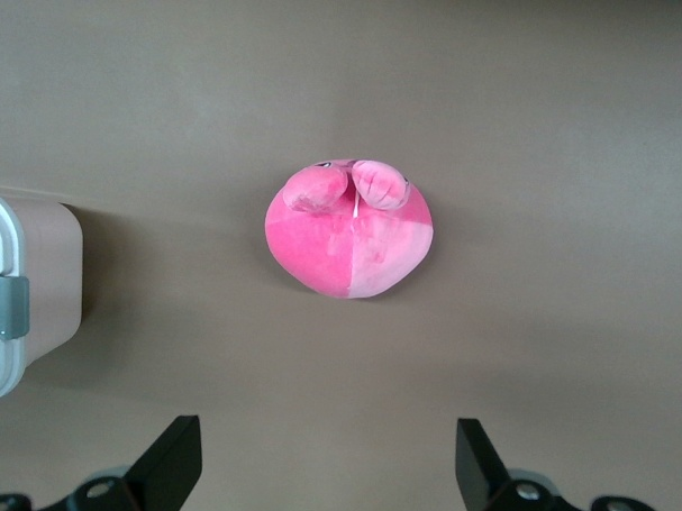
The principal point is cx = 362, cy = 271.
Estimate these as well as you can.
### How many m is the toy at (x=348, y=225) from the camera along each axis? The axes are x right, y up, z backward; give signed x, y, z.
(-0.013, 0.044, -0.416)

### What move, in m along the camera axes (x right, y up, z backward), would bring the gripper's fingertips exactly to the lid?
(-0.338, 0.050, -0.268)

